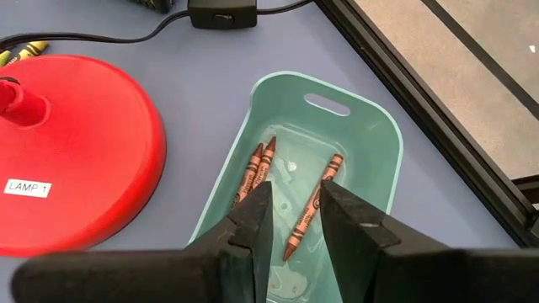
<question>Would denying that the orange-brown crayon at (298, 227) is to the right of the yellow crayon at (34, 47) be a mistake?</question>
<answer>yes</answer>
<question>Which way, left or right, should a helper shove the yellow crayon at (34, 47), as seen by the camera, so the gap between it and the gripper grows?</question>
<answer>left</answer>
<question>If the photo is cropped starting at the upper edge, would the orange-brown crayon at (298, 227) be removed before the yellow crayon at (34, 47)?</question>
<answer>no</answer>
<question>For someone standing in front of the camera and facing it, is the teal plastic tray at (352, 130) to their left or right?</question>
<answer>left</answer>
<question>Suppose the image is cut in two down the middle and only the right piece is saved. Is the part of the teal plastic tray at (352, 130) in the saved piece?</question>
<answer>yes</answer>
